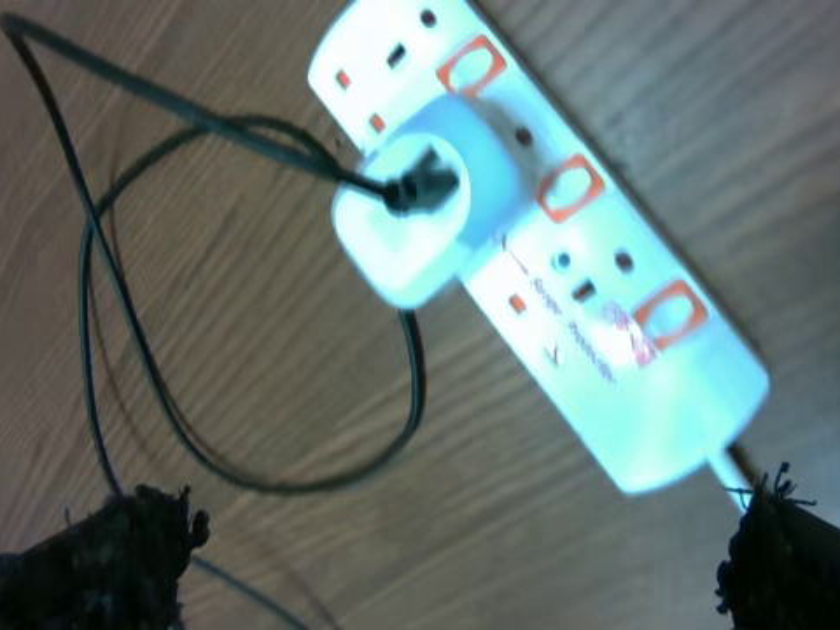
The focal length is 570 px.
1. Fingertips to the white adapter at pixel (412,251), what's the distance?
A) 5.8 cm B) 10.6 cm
B
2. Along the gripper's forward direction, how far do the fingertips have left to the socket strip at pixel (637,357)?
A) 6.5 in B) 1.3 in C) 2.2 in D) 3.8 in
D
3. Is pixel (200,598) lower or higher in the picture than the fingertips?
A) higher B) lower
B
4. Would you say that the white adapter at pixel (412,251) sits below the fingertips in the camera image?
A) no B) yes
A
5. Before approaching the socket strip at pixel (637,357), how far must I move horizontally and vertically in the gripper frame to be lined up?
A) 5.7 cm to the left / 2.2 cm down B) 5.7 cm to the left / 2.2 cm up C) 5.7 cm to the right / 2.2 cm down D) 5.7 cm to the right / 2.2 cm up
C
